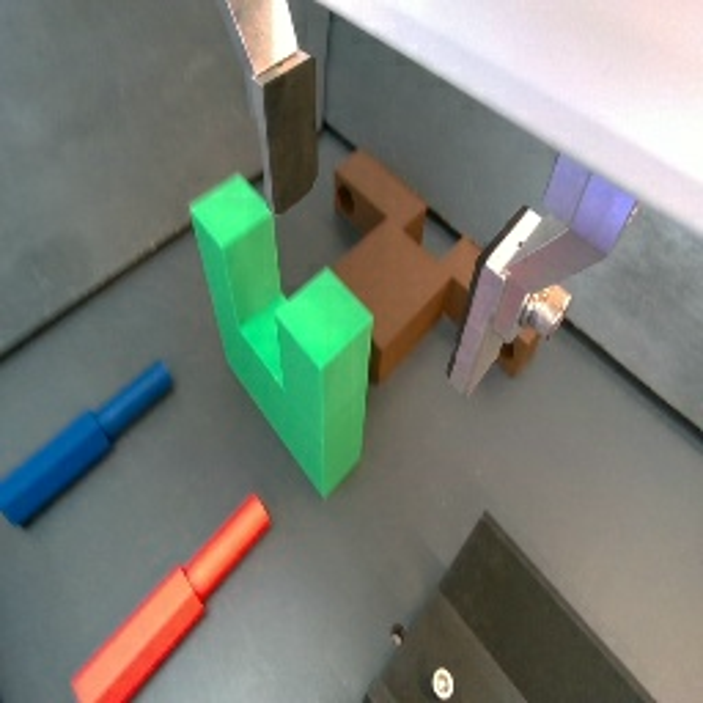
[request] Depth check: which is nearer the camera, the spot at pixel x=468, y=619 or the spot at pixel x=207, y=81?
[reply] Looking at the spot at pixel x=468, y=619 and the spot at pixel x=207, y=81, what sits nearer the lens is the spot at pixel x=468, y=619.
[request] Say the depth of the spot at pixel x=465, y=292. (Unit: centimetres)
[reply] The camera sees the spot at pixel x=465, y=292 at a depth of 29.2 cm.
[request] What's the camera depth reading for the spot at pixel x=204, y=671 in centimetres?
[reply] The range from the camera to the spot at pixel x=204, y=671 is 21.1 cm.
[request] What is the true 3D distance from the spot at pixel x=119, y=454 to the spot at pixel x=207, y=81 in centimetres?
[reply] In the real scene, the spot at pixel x=119, y=454 and the spot at pixel x=207, y=81 are separated by 23.2 cm, point to point.
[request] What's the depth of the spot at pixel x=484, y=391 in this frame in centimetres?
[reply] The spot at pixel x=484, y=391 has a depth from the camera of 28.8 cm.
